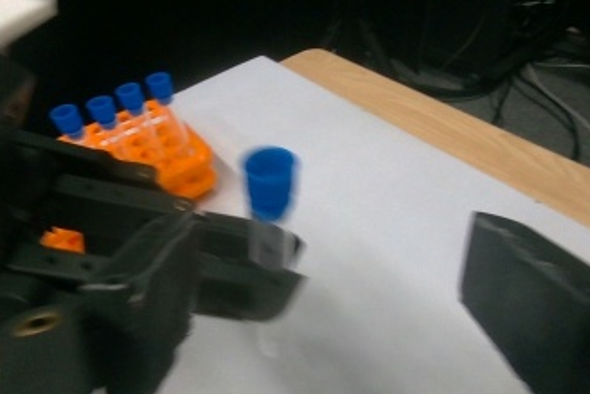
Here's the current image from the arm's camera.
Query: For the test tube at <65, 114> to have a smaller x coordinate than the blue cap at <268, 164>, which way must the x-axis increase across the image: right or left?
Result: right
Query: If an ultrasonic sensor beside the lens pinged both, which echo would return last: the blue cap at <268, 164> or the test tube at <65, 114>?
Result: the test tube
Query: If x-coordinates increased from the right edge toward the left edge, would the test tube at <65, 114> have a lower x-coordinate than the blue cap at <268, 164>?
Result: no
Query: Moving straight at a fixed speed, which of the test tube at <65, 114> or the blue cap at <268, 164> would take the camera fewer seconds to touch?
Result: the blue cap
